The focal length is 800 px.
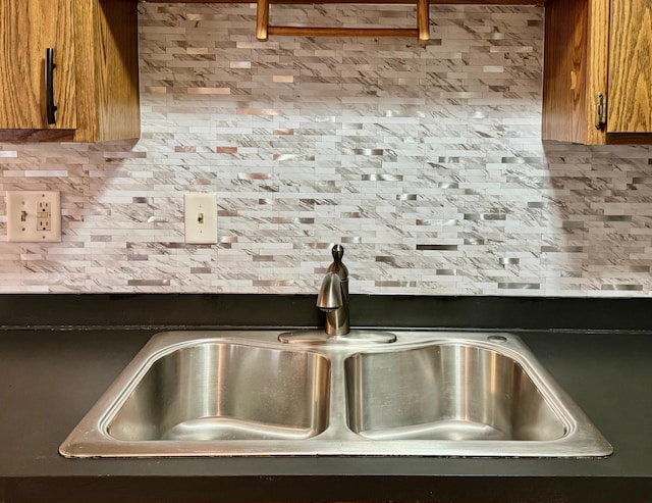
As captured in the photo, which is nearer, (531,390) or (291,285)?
(531,390)

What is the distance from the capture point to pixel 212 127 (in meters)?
1.72

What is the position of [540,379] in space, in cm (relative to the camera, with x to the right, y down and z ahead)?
(39, 23, 146)

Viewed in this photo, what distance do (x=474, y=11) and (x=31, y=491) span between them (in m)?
1.26

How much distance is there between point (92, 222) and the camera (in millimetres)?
1747

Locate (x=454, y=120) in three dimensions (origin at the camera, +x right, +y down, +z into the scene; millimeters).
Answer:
(278, -282, 1719)

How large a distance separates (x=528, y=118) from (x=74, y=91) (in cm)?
93

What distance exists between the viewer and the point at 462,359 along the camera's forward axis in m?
1.67

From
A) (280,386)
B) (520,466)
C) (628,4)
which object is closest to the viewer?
(520,466)

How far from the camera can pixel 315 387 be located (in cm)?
160

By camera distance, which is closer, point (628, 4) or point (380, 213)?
point (628, 4)

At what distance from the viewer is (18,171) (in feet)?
5.68

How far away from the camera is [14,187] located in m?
1.73

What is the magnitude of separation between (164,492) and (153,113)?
0.90 meters

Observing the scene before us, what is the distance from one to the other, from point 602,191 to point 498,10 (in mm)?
448

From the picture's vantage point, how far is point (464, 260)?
1758 mm

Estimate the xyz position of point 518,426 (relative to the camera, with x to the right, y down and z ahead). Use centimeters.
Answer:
(37, 34, 153)

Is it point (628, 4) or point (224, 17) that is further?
point (224, 17)

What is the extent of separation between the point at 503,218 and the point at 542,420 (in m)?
0.51

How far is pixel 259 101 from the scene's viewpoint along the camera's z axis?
1.72m

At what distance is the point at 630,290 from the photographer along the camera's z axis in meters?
1.75

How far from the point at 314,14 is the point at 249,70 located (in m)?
0.18

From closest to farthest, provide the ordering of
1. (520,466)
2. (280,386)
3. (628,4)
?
(520,466), (628,4), (280,386)
